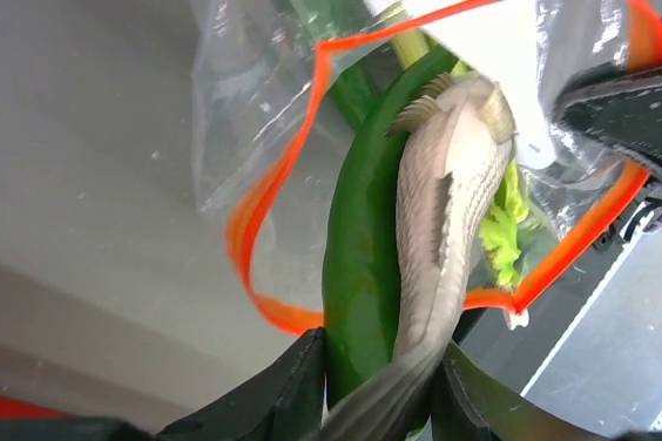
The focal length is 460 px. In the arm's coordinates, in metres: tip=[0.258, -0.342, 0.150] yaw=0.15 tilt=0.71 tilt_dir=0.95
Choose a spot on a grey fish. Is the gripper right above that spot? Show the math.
Grey fish: at (457, 155)
Going straight down, the gripper lands at: (254, 239)
Gap right in the image ≈ 0.018 m
Gap up in the image ≈ 0.059 m
Image right, in the arm's axes = (cos(yaw), sin(yaw)) = (cos(0.15), sin(0.15)) = (0.989, 0.149)
Image up, in the arm's axes = (-sin(yaw), cos(yaw)) = (-0.149, 0.989)
Move = gap right · image right + gap up · image up = 0.018 · (0.989, 0.149) + 0.059 · (-0.149, 0.989) = (0.009, 0.061) m
New position = tip + move = (0.258, -0.342) + (0.009, 0.061) = (0.267, -0.281) m
Distance to move = √(0.009² + 0.061²) = 0.062 m
Lined up (within 0.02 m)? 0.062 ≥ 0.02, so no
